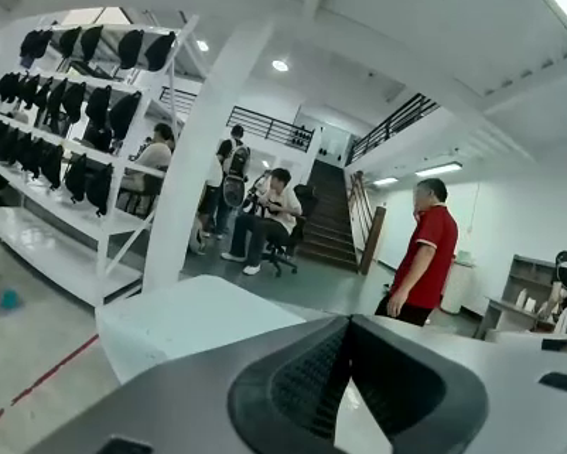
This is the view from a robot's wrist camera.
At what distance from the camera does the tablecloth at [185, 321] appear? Measure in cm. Just the number.
Answer: 63
At what distance from the camera does the spot at pixel [465, 150] appear? Measure in cm. Just the number.
Answer: 259
At what distance from the camera does the spot at pixel [396, 309] appear? Measure in cm. Just the number.
Answer: 92
At what distance from the camera does the spot at pixel [308, 296] appear? Measure in cm. Just the number.
Answer: 215
At what distance from the camera does the spot at pixel [465, 108] appear? Measure in cm. Just the number.
Answer: 151
